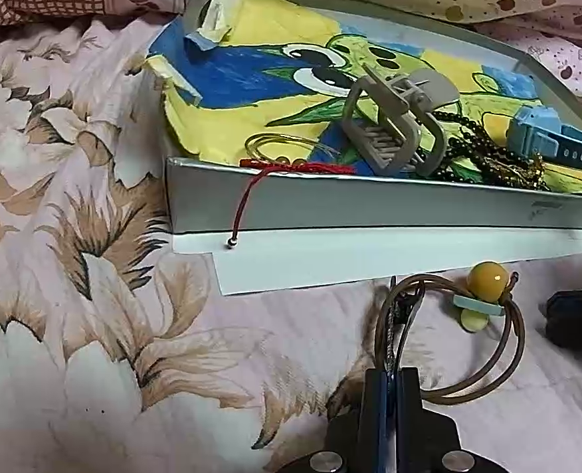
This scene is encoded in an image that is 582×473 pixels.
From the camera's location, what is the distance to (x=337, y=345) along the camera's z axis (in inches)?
5.38

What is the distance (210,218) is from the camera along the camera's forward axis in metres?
0.16

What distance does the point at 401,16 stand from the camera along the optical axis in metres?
0.34

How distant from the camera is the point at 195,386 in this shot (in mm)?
119

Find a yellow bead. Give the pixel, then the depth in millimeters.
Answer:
(487, 278), 150 millimeters

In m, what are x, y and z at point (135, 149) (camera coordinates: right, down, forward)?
(-0.080, -0.044, 0.193)

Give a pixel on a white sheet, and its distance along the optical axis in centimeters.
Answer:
(383, 261), 16.9 centimeters

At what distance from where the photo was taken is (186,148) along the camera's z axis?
14.5cm

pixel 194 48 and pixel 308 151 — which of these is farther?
pixel 194 48

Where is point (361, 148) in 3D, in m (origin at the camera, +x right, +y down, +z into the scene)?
(0.037, -0.048, 0.217)

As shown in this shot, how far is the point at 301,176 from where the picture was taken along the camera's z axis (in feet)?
0.48

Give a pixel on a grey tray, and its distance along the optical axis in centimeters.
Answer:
(383, 211), 17.3 centimeters

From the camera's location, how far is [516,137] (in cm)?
23.3

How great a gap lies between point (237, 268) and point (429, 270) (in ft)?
0.27

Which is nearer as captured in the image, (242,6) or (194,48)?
(194,48)

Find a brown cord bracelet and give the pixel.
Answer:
(466, 347)

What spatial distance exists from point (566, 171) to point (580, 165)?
0.01 meters

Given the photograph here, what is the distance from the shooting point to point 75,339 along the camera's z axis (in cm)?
11.9

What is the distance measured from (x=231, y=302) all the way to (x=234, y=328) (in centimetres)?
1.1

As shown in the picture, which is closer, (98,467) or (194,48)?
(98,467)

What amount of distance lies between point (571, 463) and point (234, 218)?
162 millimetres
